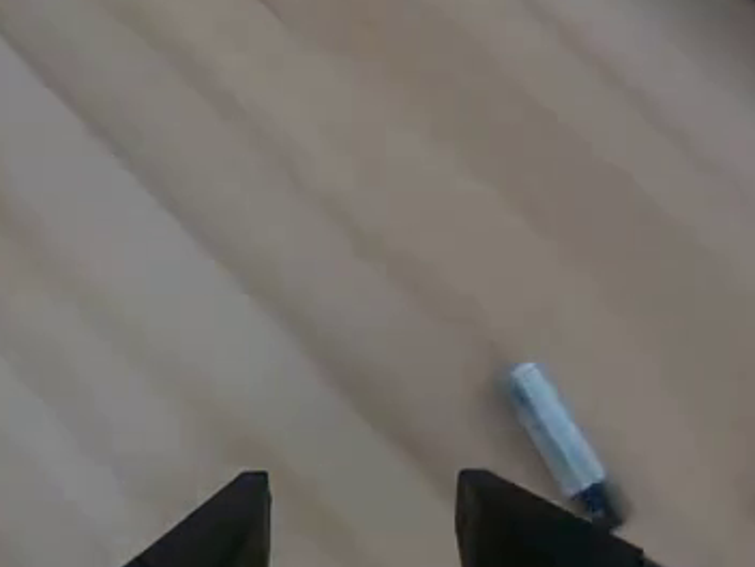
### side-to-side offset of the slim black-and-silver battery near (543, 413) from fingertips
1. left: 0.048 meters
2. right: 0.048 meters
2.

